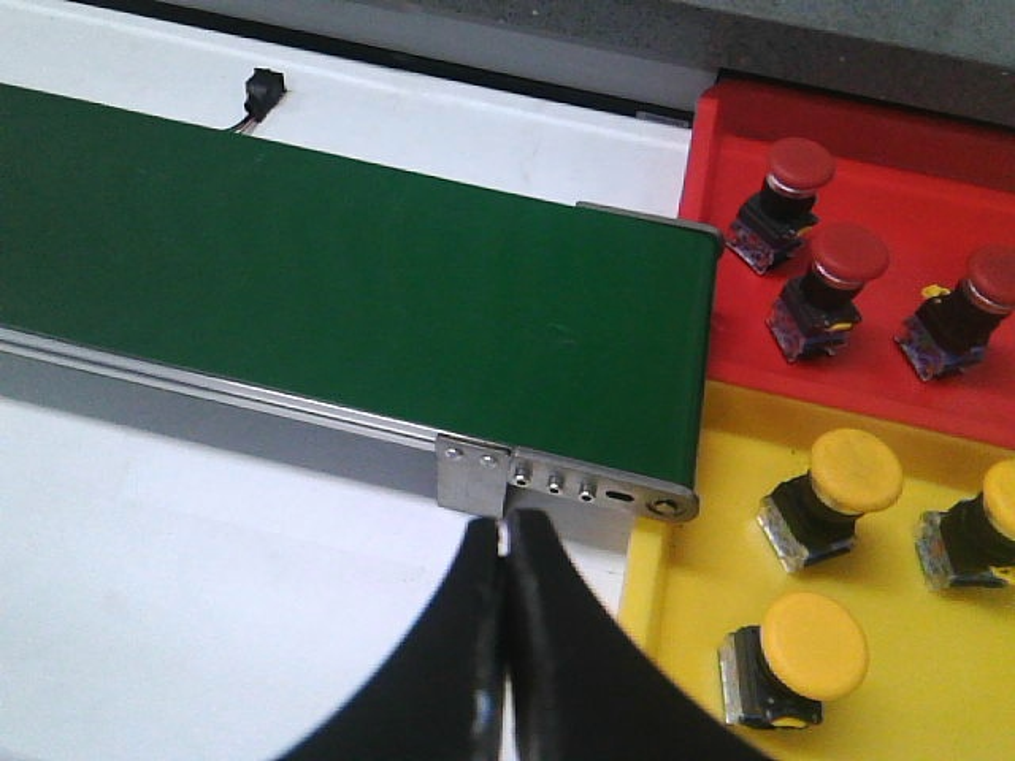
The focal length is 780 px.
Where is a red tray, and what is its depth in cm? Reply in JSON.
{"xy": [928, 181], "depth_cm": 53.5}
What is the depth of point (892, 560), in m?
0.381
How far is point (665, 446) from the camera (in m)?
0.333
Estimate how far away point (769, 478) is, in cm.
40.3
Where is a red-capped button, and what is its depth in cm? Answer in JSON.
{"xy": [801, 165], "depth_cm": 42.6}
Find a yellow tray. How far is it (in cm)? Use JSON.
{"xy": [936, 698], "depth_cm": 34.4}
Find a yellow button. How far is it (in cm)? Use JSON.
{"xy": [812, 641], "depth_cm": 28.1}
